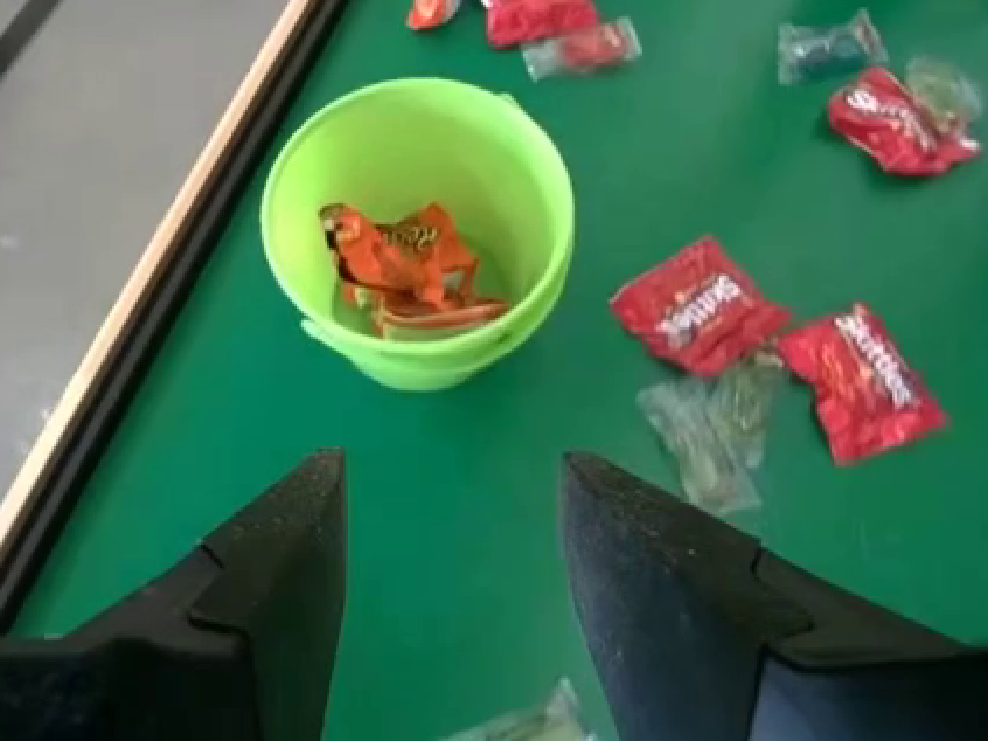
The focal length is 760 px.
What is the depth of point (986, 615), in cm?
38.2
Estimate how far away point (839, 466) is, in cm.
41.3
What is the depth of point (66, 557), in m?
0.424
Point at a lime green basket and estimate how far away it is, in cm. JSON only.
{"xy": [419, 141], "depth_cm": 41.2}
